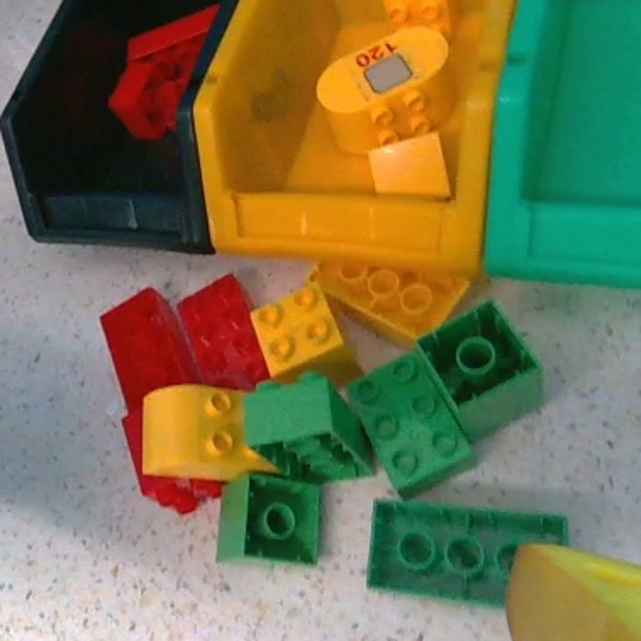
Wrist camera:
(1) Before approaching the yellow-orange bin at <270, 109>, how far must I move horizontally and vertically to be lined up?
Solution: 1.3 centimeters right; 2.9 centimeters up
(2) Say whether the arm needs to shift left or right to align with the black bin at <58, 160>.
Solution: left
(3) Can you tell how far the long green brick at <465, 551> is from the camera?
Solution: approx. 22.7 centimeters
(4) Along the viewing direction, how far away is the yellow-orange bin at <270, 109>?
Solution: approx. 32.0 centimeters
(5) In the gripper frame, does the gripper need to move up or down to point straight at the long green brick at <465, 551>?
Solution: down
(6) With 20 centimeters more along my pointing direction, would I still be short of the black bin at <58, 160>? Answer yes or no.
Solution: yes
